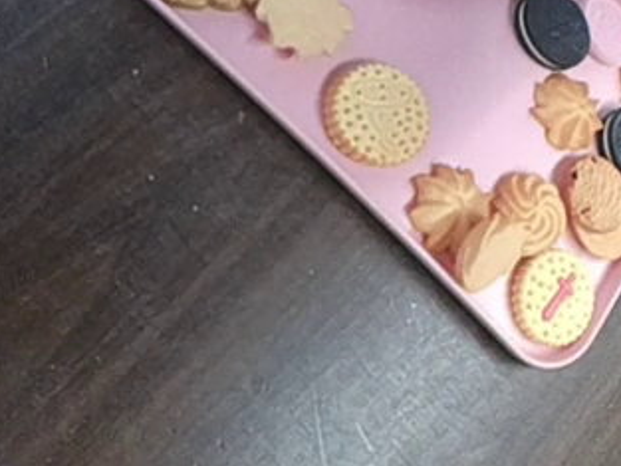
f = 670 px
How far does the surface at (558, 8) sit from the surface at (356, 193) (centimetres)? About 16.4 cm
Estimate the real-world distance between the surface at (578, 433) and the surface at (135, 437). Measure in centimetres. About 22.4 cm
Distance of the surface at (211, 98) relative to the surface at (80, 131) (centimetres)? About 5.8 cm
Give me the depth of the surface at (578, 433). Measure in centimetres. About 32.4 cm
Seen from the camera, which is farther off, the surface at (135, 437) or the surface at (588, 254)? The surface at (588, 254)
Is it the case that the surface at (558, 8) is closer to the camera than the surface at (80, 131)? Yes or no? No
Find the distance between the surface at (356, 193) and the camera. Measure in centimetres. About 28.7 cm
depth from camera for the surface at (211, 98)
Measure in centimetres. About 28.3 cm
